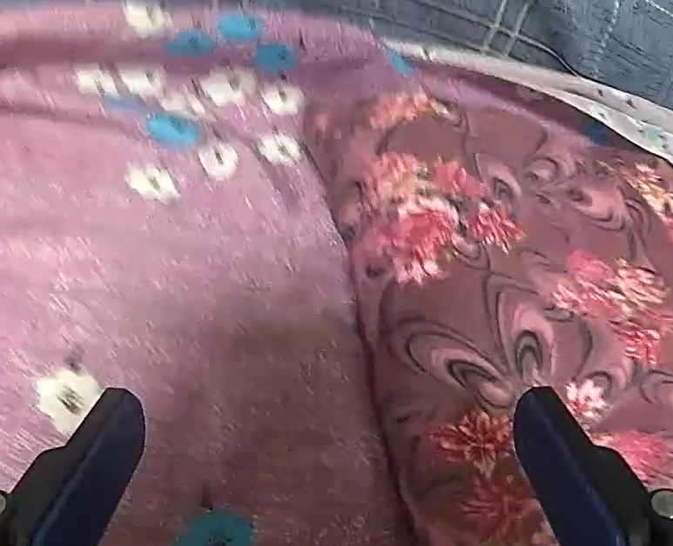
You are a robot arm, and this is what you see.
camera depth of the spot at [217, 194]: 8.6 inches.
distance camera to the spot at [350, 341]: 7.5 inches.
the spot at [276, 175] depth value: 9.4 inches.
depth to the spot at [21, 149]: 7.8 inches.
